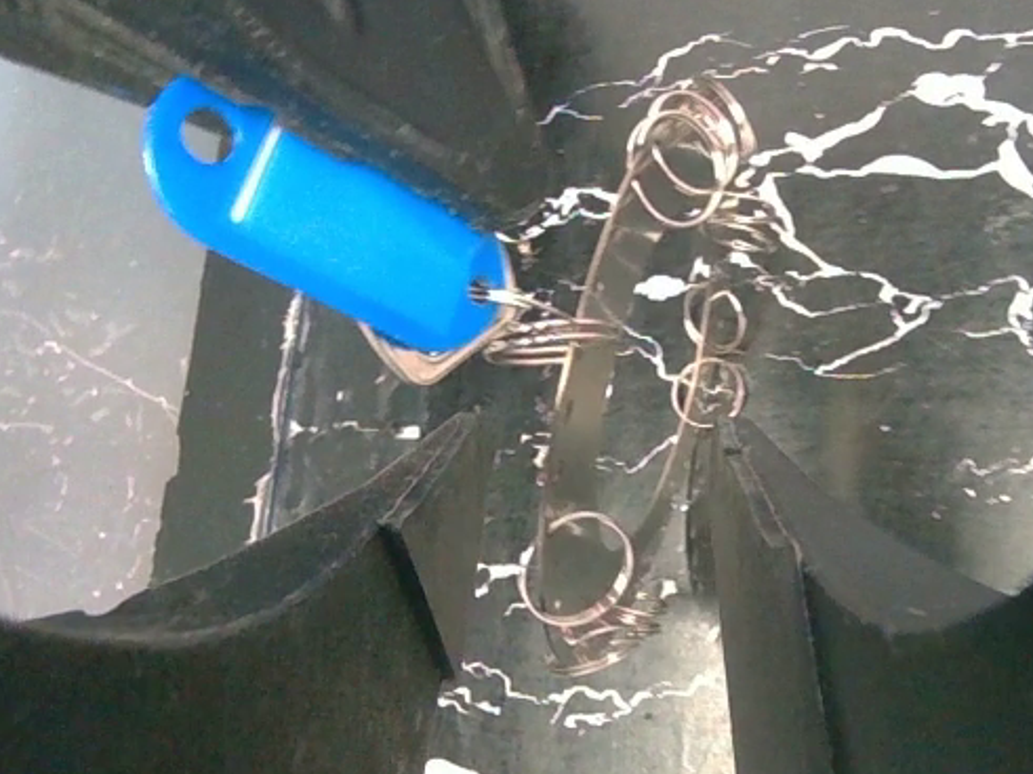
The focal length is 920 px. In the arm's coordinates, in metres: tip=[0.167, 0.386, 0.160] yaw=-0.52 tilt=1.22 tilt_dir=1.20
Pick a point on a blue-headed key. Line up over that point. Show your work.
Blue-headed key: at (306, 226)
Where the gripper would land: (782, 521)
Gap right in the image: about -0.010 m
Gap up in the image: about 0.014 m
Image right, in the arm's axes = (cos(yaw), sin(yaw)) = (cos(-0.52), sin(-0.52)) = (0.868, -0.497)
Image up, in the arm's axes = (-sin(yaw), cos(yaw)) = (0.497, 0.868)
Move = gap right * image right + gap up * image up = -0.010 * (0.868, -0.497) + 0.014 * (0.497, 0.868) = (-0.002, 0.017) m
Target = tip + move = (0.167, 0.386) + (-0.002, 0.017) = (0.165, 0.403) m
Length of the move = sqrt((-0.002)^2 + 0.017^2) = 0.017 m
Lined up to begin with (within 0.02 m)? 0.017 < 0.02, so yes
